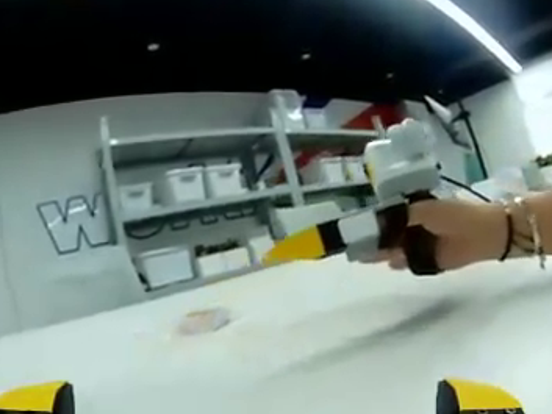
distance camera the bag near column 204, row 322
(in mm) 464
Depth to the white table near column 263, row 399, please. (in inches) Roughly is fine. 8
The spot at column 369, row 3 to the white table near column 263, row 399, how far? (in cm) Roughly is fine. 376
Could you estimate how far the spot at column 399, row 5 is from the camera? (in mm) 3026
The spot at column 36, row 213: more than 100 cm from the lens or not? yes
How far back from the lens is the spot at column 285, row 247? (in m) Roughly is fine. 0.27
